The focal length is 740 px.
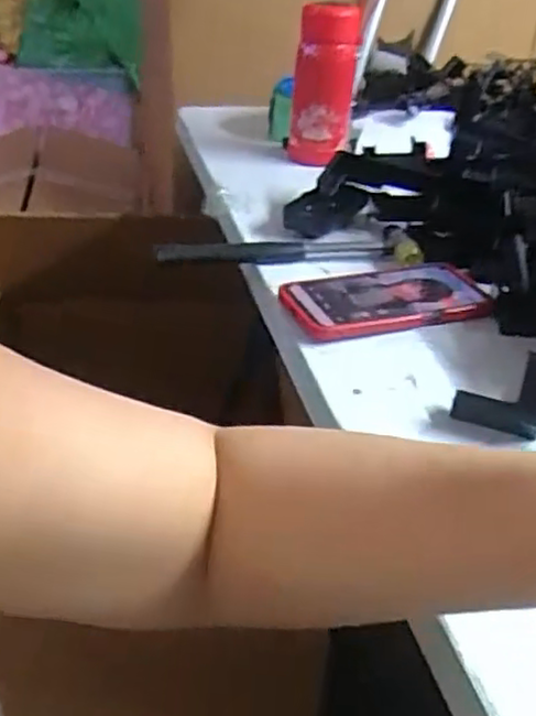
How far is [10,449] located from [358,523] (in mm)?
130

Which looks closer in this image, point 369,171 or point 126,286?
point 369,171

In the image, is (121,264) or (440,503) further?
(121,264)

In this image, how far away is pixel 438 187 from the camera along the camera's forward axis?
0.722m

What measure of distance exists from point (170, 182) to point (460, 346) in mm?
1031

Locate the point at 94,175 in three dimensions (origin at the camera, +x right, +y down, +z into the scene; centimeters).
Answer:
(-35.6, -37.3, 150.7)

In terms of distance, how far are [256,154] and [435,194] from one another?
31.0 centimetres

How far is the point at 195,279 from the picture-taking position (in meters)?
1.125

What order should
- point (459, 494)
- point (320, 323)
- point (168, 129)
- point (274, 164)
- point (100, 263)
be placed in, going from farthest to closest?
point (168, 129)
point (100, 263)
point (274, 164)
point (320, 323)
point (459, 494)

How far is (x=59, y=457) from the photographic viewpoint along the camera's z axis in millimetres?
271

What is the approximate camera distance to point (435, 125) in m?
1.025

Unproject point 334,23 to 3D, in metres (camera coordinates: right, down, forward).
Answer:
(0.074, -0.373, 0.824)

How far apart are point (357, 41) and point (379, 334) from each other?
430 millimetres

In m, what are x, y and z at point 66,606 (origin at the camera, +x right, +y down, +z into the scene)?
(-0.081, 0.100, 0.301)

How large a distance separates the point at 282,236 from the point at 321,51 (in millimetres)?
308

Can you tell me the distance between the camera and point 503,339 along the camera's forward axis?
0.591 meters

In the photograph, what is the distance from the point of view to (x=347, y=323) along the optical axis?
558 millimetres

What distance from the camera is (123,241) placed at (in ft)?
3.398

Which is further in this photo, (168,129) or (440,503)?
(168,129)

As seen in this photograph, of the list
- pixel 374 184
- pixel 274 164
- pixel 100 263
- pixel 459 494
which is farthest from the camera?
pixel 100 263

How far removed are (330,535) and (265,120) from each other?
841 millimetres

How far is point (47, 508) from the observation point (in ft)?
0.865

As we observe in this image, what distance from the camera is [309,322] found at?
56.2cm
